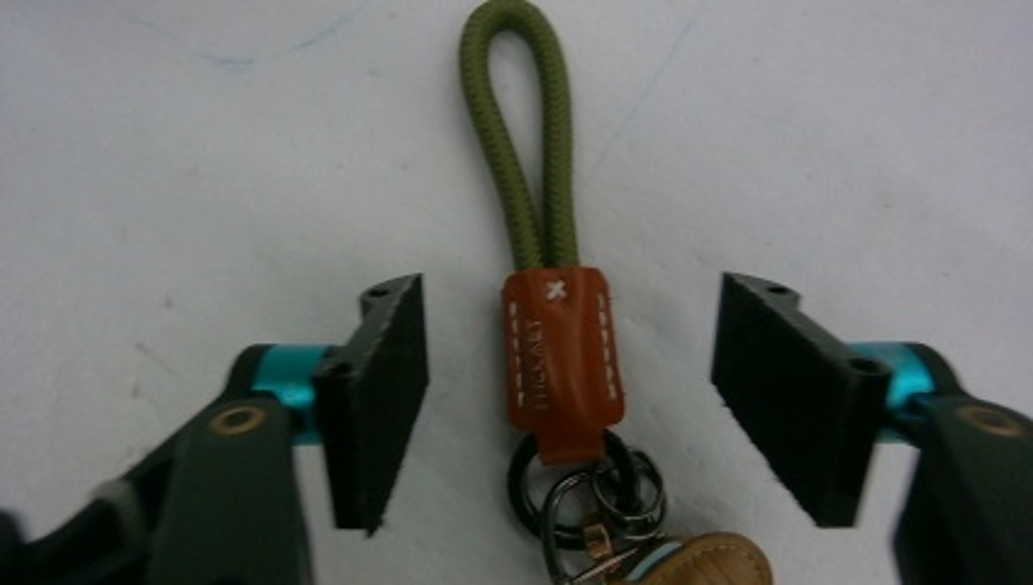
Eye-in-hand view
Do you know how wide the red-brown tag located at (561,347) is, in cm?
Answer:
About 2.2 centimeters.
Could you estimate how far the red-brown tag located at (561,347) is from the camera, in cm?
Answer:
About 10.7 centimeters.
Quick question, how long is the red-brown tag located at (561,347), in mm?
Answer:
About 39 millimeters.
